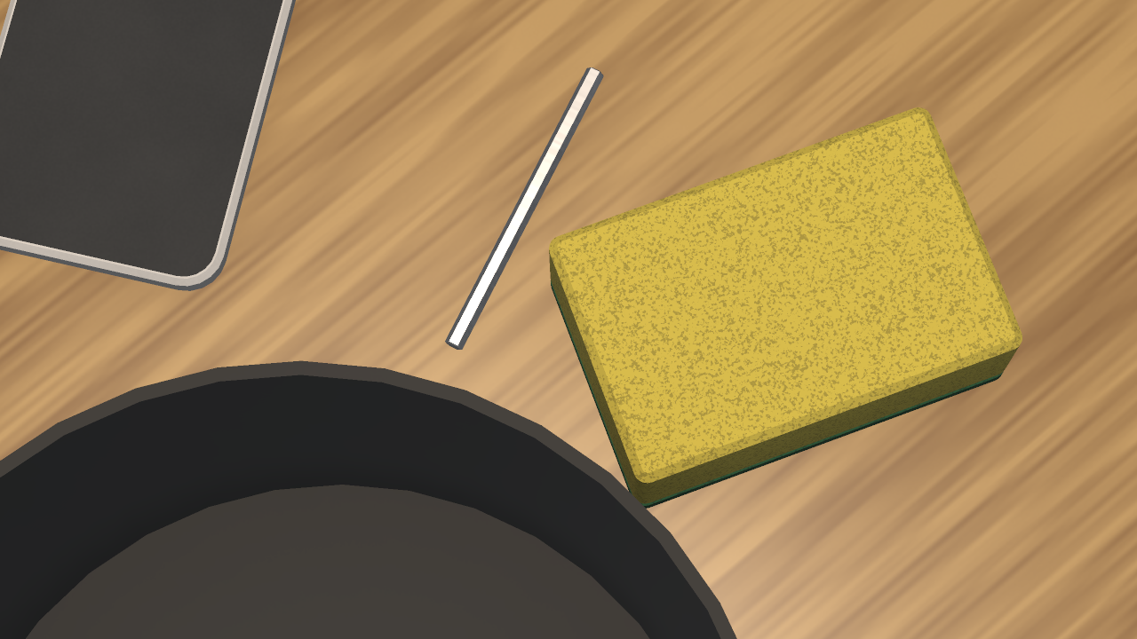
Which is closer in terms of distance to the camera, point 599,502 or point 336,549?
point 599,502

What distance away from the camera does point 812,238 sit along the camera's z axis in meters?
0.719

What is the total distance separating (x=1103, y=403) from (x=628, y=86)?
142 millimetres

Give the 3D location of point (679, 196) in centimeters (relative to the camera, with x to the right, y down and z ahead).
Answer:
(2.6, -2.9, 72.3)

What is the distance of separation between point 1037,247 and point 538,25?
0.448 feet

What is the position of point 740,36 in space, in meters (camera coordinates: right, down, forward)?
(0.043, -0.071, 0.771)

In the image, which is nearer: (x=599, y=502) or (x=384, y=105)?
(x=599, y=502)

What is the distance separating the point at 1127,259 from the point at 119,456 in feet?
0.844

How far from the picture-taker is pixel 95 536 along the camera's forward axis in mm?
711

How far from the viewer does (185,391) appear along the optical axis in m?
0.634

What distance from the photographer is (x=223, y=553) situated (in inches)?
29.01

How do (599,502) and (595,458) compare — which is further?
(595,458)

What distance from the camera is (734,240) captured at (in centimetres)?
71.9

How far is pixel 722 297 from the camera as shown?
2.349 ft

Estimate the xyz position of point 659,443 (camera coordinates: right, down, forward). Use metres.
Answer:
(0.021, 0.029, 0.708)

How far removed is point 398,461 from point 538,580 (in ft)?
0.170

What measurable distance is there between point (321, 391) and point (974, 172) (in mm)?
199

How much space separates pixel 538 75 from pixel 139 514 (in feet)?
0.495

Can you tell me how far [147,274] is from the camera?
750 mm

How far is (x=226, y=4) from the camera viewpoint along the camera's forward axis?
2.509 ft

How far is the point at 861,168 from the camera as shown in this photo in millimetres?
723
